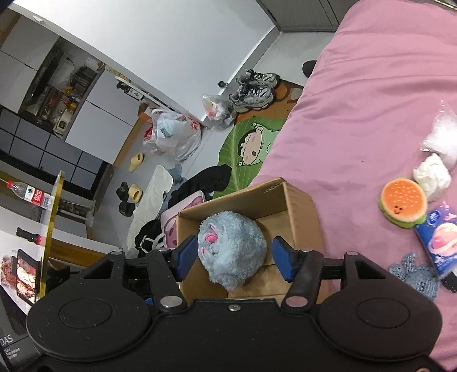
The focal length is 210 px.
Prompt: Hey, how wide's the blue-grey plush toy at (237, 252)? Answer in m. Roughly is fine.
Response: About 0.08 m

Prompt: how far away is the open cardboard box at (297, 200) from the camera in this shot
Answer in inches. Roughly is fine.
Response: About 8 in

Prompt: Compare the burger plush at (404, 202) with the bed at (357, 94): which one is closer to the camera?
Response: The burger plush

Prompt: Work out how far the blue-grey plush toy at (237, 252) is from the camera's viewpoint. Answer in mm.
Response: About 233 mm

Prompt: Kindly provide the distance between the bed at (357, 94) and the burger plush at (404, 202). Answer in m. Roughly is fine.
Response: About 0.18 m

